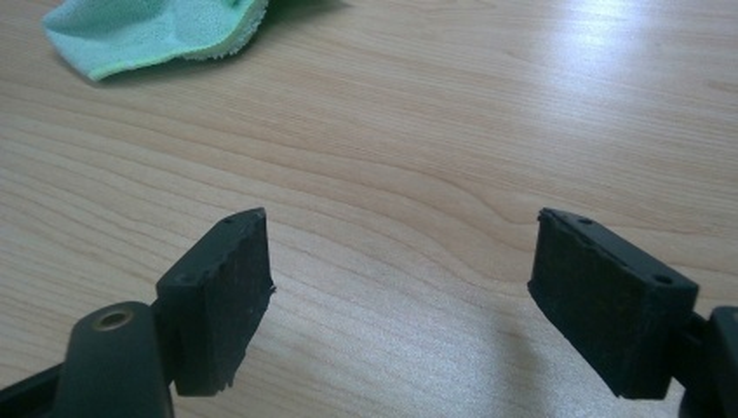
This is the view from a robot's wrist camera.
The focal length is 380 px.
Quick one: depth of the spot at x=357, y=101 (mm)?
approximately 187 millimeters
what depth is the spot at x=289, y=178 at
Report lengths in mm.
approximately 159 millimeters
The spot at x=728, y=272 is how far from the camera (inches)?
approximately 4.7 inches
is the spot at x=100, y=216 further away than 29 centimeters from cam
no
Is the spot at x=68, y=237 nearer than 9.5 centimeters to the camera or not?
no
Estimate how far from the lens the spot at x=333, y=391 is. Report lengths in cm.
approximately 10.7 centimeters
